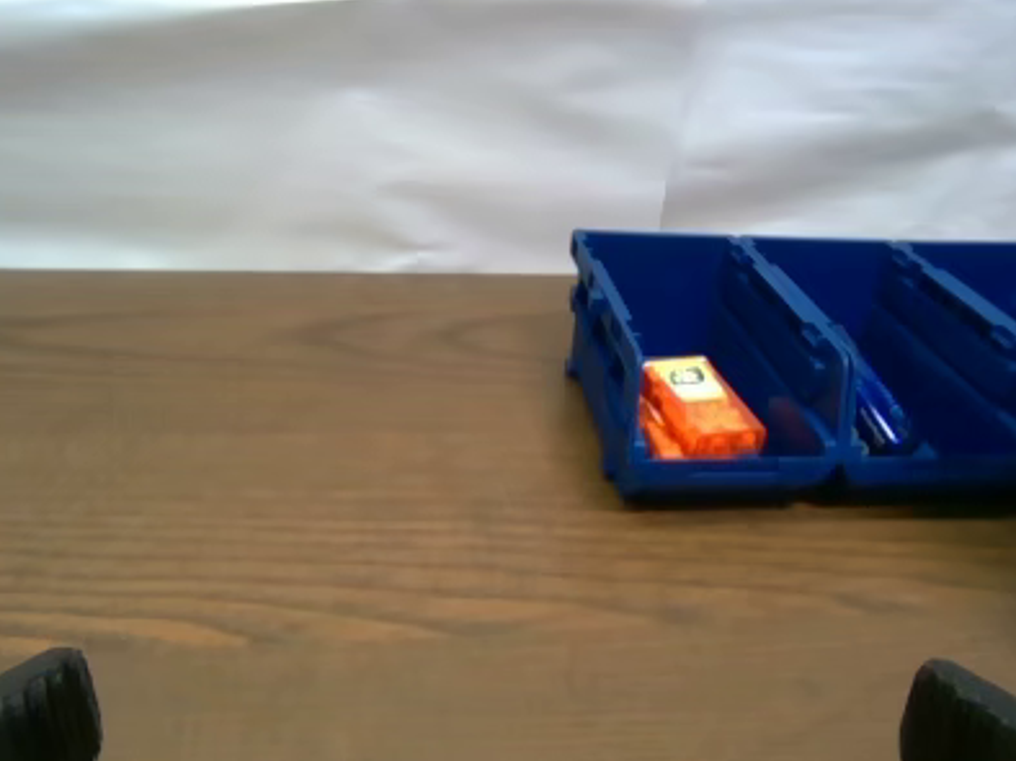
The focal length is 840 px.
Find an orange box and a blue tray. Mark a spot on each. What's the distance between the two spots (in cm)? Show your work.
Orange box: at (715, 426), depth ≈ 38.5 cm
Blue tray: at (996, 336), depth ≈ 40.5 cm
Gap in the image plane ≈ 15.0 cm
Depth gap = 40.5 − 38.5 = 2.0 cm
Total distance = √(gap in the image plane² + depth gap²) = √(15.0² + 2.0²) = 15.1 cm
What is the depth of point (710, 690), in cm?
31.0
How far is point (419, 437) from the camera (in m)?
0.442
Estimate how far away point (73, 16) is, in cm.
51.7
